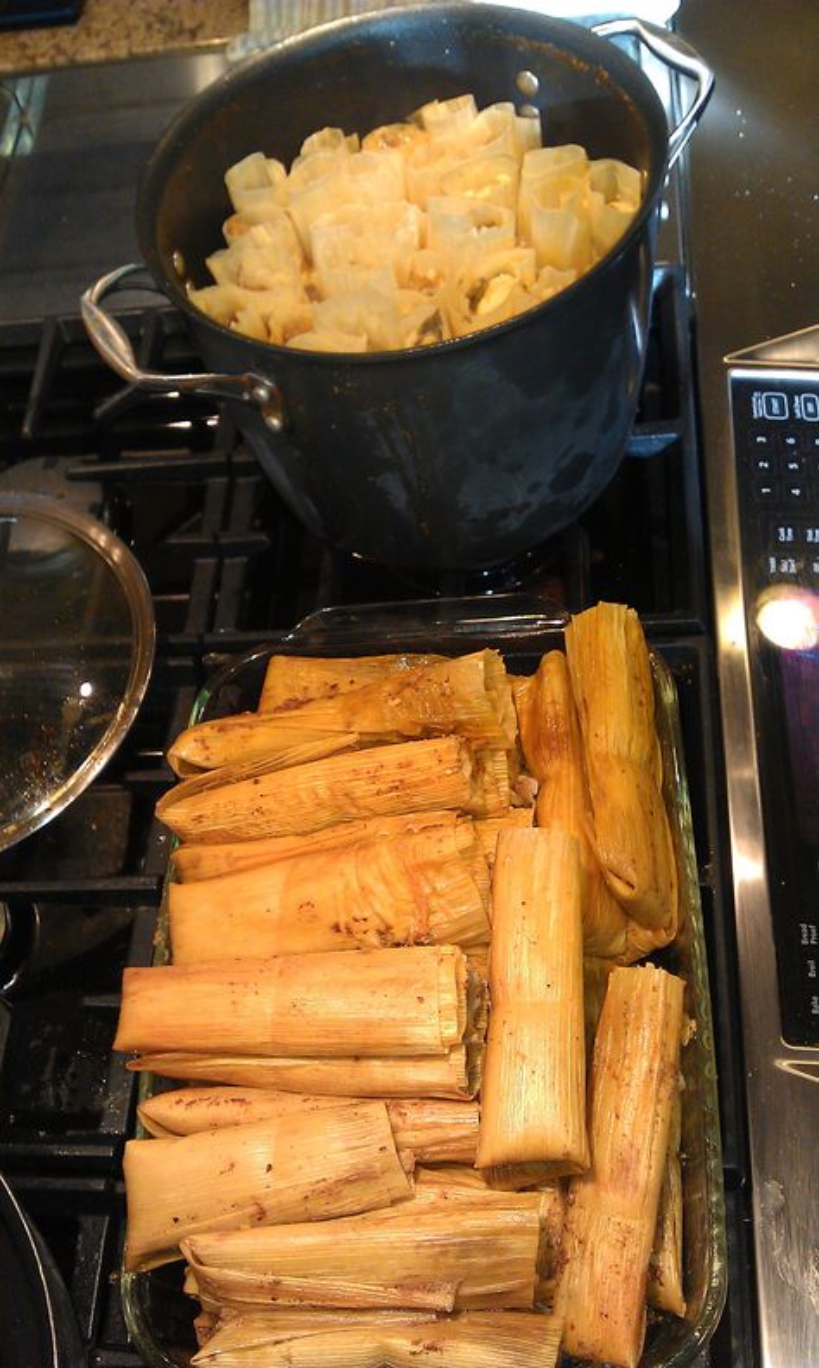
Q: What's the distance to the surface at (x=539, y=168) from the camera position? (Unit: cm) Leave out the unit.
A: 82.6
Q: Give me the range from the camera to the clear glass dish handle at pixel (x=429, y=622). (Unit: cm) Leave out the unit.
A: 83.4
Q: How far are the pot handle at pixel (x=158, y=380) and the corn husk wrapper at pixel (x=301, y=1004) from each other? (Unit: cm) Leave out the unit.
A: 29.2
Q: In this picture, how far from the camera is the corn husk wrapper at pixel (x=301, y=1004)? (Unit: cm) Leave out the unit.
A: 69.8
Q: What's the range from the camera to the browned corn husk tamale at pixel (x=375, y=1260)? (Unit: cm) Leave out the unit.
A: 65.3
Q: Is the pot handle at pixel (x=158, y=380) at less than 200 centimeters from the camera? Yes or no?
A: yes
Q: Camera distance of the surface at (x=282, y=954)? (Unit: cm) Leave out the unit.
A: 72.7
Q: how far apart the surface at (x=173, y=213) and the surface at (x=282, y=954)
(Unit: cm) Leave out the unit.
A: 37.8
